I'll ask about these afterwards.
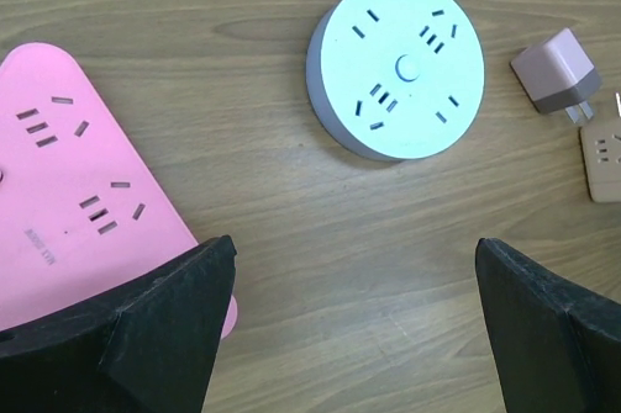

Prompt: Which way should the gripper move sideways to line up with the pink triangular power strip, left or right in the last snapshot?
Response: left

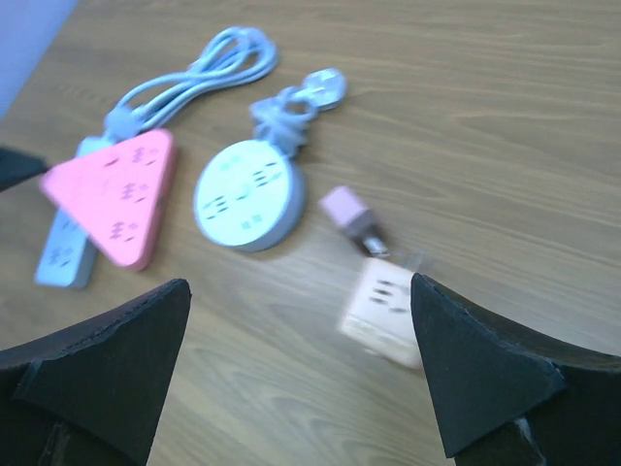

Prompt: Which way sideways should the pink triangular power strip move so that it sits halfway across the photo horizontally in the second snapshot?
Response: right

